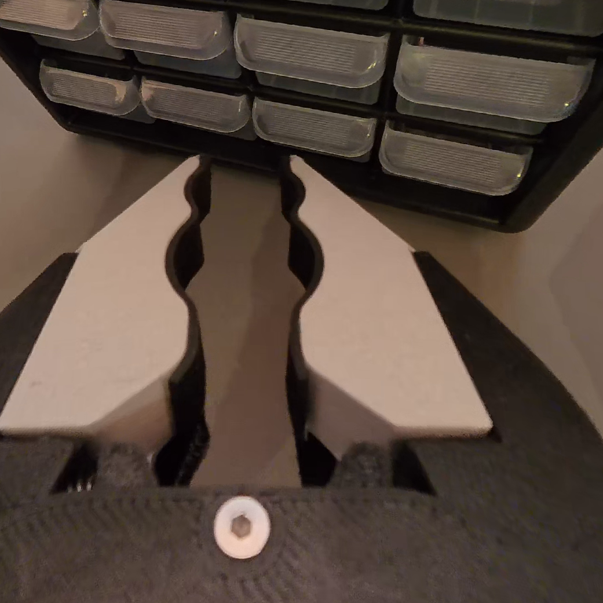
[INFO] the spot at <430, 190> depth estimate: 223 millimeters
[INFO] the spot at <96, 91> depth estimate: 207 millimeters
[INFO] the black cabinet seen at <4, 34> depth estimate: 185 millimeters
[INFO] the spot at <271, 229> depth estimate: 244 millimeters
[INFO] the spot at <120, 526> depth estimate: 53 millimeters
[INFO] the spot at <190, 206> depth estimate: 102 millimeters
